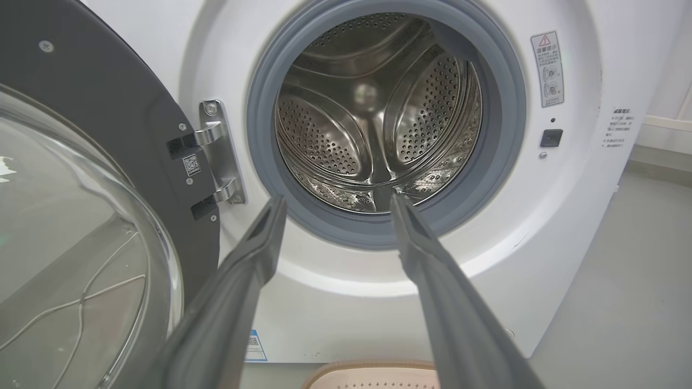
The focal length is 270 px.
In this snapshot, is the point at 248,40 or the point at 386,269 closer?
the point at 248,40

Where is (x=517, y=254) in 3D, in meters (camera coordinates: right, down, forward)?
(0.256, 0.099, 0.389)

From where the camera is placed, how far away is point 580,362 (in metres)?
0.53

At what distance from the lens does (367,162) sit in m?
0.77

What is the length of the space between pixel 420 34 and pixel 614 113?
43.4cm

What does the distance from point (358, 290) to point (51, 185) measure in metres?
0.39

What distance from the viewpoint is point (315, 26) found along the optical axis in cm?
27.6

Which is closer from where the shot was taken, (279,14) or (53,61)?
(53,61)

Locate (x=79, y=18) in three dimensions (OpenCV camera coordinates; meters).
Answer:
(-0.196, -0.126, 0.185)

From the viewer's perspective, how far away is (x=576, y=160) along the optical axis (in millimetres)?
326

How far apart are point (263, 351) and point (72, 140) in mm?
504

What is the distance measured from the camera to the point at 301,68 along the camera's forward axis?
0.64 metres

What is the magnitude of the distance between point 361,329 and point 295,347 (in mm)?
143

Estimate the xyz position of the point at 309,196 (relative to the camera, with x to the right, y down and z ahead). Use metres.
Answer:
(-0.058, 0.016, 0.449)

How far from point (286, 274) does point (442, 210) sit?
26.2 centimetres

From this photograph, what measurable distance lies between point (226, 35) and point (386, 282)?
1.359 ft

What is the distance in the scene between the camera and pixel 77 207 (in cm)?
20.2

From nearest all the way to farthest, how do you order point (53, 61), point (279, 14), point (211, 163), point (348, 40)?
point (53, 61)
point (279, 14)
point (211, 163)
point (348, 40)

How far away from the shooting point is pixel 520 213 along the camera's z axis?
378 mm

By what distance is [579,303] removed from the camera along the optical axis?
2.120 feet

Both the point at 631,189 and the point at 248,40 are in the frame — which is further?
the point at 631,189

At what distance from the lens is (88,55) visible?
0.636 ft

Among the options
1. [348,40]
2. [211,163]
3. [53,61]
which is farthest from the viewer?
[348,40]
